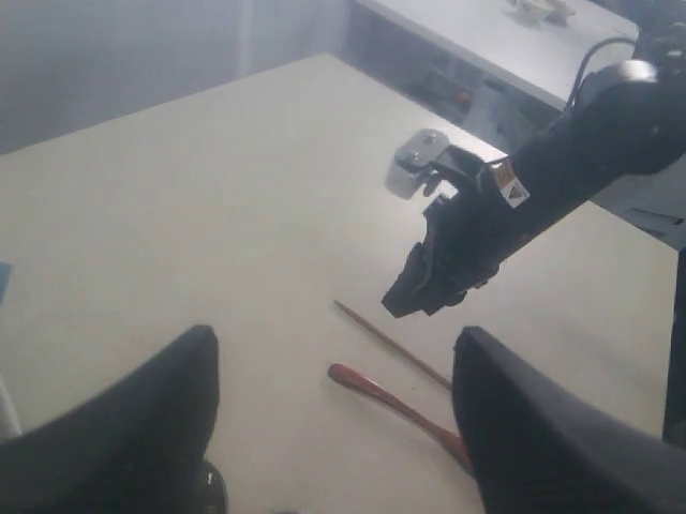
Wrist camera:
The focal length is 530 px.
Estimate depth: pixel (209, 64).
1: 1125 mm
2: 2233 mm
1
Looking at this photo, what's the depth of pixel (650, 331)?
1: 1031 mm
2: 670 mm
2
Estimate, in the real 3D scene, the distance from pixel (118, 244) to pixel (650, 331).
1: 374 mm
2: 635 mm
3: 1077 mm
2
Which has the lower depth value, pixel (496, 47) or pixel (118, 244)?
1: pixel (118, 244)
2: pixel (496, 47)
1
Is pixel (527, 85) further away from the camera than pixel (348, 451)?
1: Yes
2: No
1
